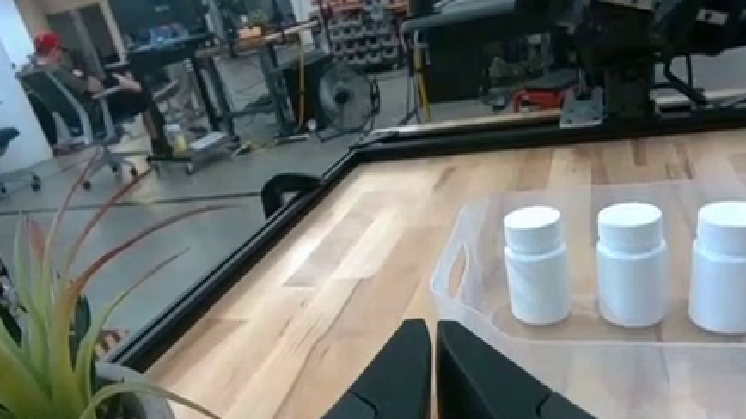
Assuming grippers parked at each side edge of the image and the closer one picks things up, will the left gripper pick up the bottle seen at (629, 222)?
no
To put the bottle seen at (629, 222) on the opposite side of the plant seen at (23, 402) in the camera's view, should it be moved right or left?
left
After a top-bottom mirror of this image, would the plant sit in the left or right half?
left
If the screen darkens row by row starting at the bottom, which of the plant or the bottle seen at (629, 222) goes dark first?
the plant
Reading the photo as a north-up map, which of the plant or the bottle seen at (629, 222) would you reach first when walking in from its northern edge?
the bottle
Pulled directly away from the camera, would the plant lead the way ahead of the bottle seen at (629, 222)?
no
